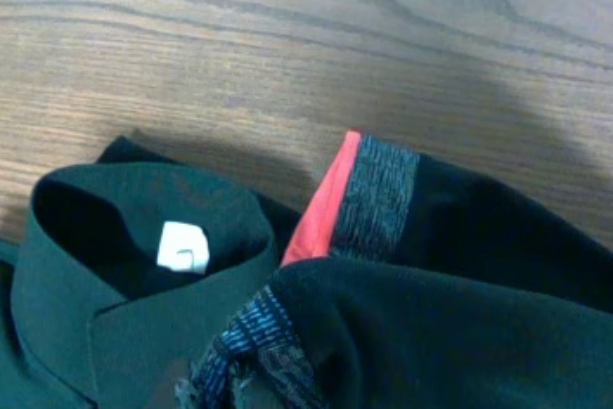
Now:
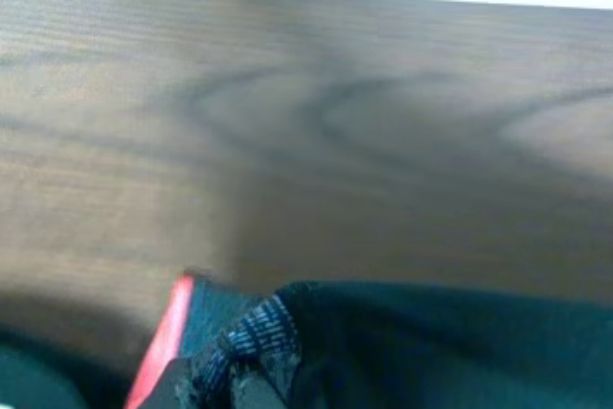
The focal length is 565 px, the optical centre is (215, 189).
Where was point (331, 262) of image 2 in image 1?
[493, 127]
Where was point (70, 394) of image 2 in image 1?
[259, 206]
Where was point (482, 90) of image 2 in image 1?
out of view
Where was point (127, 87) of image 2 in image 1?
out of view
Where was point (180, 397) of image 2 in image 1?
on the gripper
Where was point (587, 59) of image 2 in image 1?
out of view
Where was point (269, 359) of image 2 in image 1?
on the gripper
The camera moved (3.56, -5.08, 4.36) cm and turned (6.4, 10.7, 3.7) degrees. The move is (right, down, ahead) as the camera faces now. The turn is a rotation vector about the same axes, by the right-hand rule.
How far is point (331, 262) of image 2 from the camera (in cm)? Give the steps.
In image 1: (493, 127)
Lens distortion: small
Without the rotation = (493, 127) rotated by (-6.4, -10.7, -3.7) degrees = (368, 179)
Parallax in y = 179 − 262 = -83 px
Pixels from centre = 179 − 189 = -10 px
Depth = (focal length × move down − pixels from centre × move ahead) ÷ parallax = (565 × (-5.08) − (-10) × 4.36) ÷ (-83) = (-2870.2 − (-43.6)) ÷ (-83) = -2826.6 ÷ (-83) = 34.1 cm
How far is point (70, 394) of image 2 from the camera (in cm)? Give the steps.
In image 1: (259, 206)
Lens distortion: small
Without the rotation = (259, 206) rotated by (-6.4, -10.7, -3.7) degrees = (156, 270)
Parallax in y = 270 − 394 = -124 px
Pixels from centre = 270 − 189 = 81 px
Depth = (focal length × move down − pixels from centre × move ahead) ÷ parallax = (565 × (-5.08) − 81 × 4.36) ÷ (-124) = (-2870.2 − 353.16) ÷ (-124) = -3223.36 ÷ (-124) = 26.0 cm
